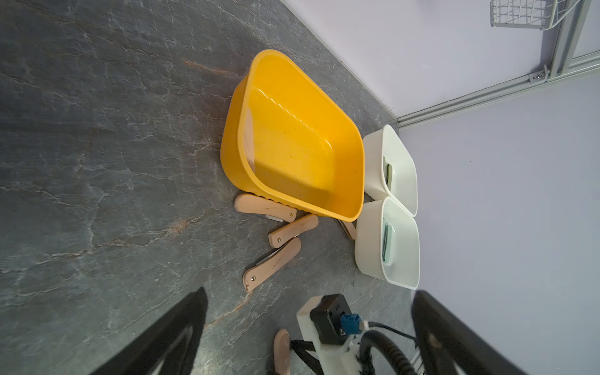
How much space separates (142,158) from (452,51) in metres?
0.683

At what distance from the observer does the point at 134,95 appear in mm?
197

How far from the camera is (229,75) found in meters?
0.274

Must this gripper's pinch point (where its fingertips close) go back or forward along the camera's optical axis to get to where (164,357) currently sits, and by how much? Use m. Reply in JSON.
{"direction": "back", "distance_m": 0.025}

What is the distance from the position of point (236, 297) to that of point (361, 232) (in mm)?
283

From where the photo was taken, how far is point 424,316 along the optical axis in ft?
0.279

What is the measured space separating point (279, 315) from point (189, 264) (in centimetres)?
14.4

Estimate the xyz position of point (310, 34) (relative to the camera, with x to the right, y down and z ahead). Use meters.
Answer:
(0.016, -0.282, 0.423)

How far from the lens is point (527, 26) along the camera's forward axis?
0.907 ft

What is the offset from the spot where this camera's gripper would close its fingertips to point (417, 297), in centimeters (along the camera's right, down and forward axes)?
(5.0, -0.5, -0.4)

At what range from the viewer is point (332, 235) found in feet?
1.313

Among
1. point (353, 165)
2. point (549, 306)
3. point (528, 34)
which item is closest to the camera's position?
point (353, 165)

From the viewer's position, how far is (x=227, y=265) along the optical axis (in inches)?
9.55

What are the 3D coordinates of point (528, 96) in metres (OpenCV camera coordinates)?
(0.650, -0.238, 0.605)

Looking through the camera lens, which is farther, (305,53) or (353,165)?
(305,53)

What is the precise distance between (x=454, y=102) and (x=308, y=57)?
58.0cm

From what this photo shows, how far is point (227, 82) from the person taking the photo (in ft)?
0.889

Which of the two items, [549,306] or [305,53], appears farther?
[549,306]

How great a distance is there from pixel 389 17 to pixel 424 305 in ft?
1.747

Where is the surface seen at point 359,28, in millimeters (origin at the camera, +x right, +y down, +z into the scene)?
(125, -321, 461)

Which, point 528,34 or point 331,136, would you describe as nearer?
point 331,136

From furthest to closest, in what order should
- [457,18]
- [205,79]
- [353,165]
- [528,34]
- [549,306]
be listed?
1. [549,306]
2. [528,34]
3. [457,18]
4. [353,165]
5. [205,79]

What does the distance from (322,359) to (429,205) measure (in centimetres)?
67.1

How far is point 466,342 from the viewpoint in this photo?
0.066 m

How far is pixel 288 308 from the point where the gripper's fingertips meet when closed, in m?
0.236

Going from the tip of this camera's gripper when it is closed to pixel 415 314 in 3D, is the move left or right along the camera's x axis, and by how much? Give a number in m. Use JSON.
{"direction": "right", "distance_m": 0.049}

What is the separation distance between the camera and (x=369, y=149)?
48.7 cm
